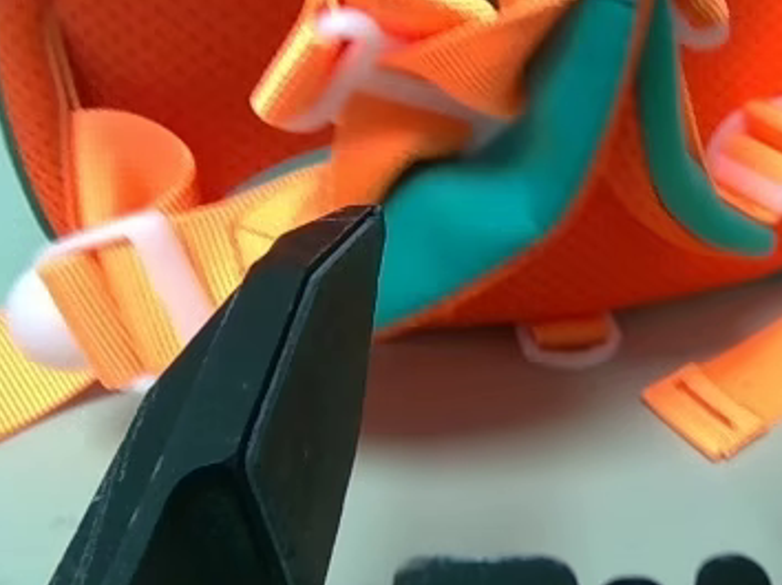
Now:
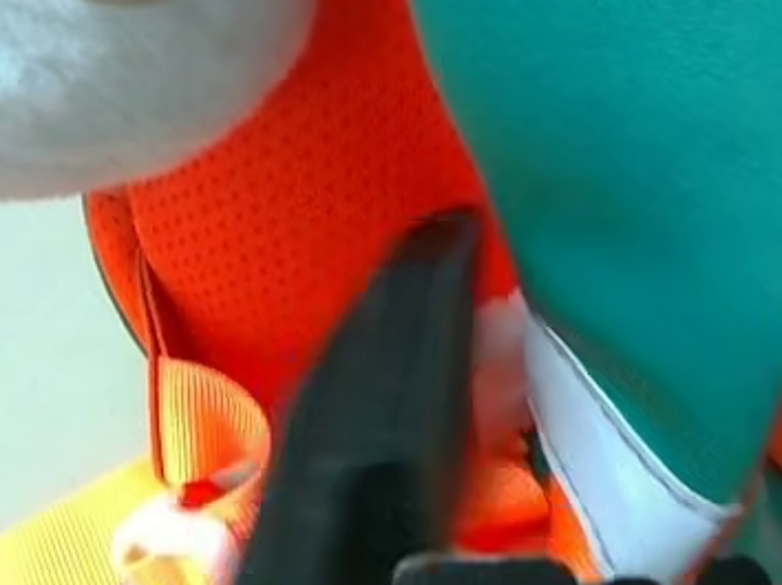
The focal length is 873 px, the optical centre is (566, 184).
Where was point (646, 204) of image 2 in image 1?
out of view
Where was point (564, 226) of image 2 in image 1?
out of view
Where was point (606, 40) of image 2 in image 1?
out of view
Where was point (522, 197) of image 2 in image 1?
out of view
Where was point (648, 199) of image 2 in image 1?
out of view
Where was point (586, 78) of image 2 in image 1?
out of view
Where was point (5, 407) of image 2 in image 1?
out of view
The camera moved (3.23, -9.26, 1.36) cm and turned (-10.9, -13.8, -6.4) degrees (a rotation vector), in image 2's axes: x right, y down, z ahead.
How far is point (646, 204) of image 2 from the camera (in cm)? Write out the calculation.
In image 1: out of view, so can't triangulate
Depth by eye ≈ 9.1 cm
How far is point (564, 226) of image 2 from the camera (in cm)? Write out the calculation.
In image 1: out of view, so can't triangulate
Depth by eye ≈ 9.8 cm
